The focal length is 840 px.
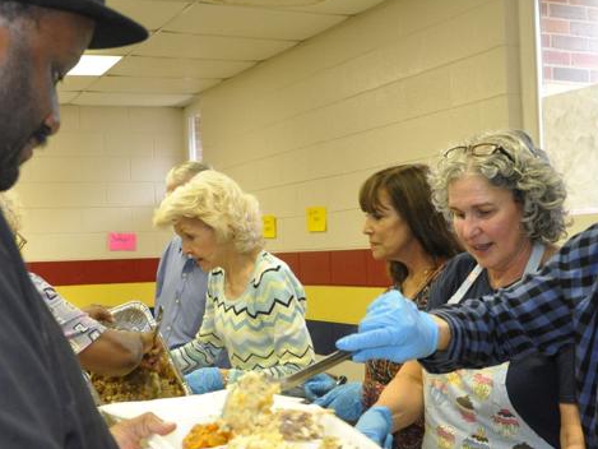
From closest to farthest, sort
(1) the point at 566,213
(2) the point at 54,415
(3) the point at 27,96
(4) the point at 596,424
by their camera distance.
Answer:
1. (2) the point at 54,415
2. (3) the point at 27,96
3. (4) the point at 596,424
4. (1) the point at 566,213

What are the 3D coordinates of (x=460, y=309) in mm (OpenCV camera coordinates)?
(416, 220, 2166)

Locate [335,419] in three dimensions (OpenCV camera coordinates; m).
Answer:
(0.09, 0.48, 2.05)

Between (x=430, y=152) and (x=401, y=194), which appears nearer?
(x=401, y=194)

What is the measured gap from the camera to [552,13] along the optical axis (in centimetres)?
432

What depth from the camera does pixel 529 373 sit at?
2.25 metres

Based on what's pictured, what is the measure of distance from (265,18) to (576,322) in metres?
4.04

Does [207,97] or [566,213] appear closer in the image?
[566,213]

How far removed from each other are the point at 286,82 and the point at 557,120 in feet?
8.99

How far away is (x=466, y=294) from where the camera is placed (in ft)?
8.57

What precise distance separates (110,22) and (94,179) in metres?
7.61

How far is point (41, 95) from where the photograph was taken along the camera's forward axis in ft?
3.40

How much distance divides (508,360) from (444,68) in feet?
9.72

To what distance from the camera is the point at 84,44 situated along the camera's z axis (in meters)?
1.09

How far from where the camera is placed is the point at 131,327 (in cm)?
355

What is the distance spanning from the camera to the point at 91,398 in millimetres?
986

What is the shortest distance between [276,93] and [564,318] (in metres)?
4.93

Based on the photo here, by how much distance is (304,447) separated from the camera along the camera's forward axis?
1.79 meters

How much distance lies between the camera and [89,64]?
6.62 m

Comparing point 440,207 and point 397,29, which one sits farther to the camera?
point 397,29

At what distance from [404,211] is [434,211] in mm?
106

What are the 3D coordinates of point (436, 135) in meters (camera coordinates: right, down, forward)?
(0.79, -0.50, 4.89)

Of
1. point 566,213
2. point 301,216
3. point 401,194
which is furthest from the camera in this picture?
point 301,216
